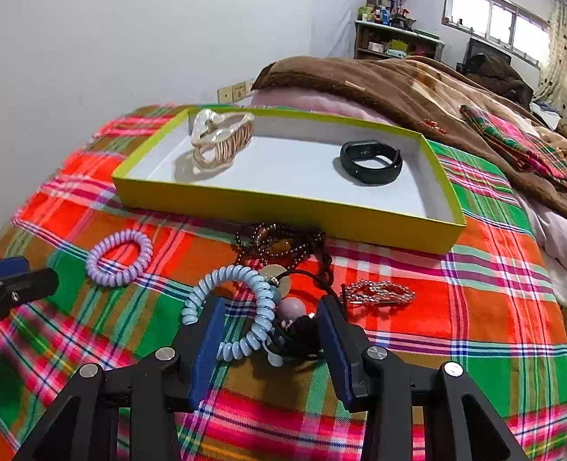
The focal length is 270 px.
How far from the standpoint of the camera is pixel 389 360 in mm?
72

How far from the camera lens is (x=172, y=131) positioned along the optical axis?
265 mm

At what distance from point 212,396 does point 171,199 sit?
140 millimetres

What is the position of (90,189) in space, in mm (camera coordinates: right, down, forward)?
(-198, -44, 219)

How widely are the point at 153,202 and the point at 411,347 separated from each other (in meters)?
0.209

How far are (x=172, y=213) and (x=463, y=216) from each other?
0.223 m

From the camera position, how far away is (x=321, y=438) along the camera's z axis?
0.097 m

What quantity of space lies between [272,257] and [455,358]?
135mm

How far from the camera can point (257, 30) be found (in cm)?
104.1

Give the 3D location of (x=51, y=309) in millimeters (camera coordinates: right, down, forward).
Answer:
(-168, 57, 131)

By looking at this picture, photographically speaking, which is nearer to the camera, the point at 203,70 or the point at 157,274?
the point at 157,274

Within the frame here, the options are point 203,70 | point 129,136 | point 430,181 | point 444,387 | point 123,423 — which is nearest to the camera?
point 444,387

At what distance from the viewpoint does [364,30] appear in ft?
5.706

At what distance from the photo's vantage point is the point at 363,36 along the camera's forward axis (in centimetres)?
178.0

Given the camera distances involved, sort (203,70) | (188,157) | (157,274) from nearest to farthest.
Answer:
(157,274) → (188,157) → (203,70)

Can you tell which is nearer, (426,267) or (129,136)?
(426,267)

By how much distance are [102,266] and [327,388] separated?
170mm

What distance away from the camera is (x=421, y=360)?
124mm

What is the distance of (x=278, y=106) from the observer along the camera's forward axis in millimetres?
484

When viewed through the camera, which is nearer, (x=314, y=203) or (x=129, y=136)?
(x=314, y=203)

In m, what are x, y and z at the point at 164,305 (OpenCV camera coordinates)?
(-0.072, 0.045, 0.144)

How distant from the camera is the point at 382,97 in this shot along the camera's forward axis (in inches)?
17.00

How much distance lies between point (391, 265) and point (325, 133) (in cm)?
17.2
